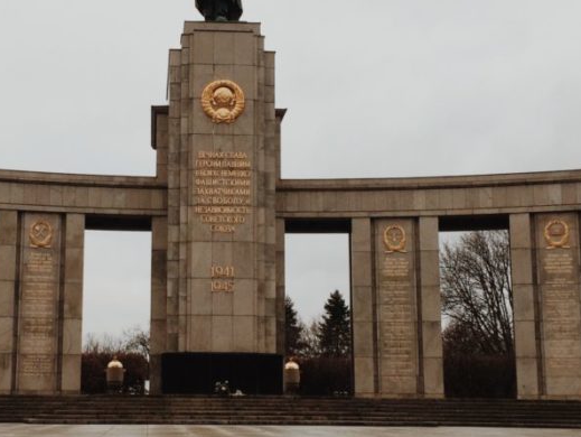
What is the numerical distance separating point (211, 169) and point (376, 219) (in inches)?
236

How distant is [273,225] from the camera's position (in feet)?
104

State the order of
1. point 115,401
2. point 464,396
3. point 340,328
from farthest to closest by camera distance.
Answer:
1. point 340,328
2. point 464,396
3. point 115,401

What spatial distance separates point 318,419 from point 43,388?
11400 mm

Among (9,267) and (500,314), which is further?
(500,314)

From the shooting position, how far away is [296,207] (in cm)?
3308

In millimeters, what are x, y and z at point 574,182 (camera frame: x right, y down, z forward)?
(9248, -1203, 31657)

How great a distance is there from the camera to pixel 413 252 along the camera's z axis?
32.5 meters

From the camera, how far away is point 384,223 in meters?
32.8

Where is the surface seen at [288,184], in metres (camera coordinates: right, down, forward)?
(-0.09, -1.20, 33.13)

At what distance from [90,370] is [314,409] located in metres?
22.7

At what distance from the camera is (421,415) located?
24337mm

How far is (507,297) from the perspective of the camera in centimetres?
5639

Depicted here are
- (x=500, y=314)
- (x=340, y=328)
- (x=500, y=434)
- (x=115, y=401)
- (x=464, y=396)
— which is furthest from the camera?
(x=340, y=328)

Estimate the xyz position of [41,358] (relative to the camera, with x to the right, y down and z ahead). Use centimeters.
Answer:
(-815, 458, 3069)

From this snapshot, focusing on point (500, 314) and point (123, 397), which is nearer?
point (123, 397)

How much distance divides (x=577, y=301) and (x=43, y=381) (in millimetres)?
17383

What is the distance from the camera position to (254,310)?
1215 inches

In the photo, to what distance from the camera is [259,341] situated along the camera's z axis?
3079cm

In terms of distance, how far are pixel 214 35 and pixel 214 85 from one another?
6.14ft

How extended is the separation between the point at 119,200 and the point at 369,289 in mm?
9054

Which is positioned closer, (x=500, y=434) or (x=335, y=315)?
(x=500, y=434)

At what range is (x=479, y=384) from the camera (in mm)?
43885
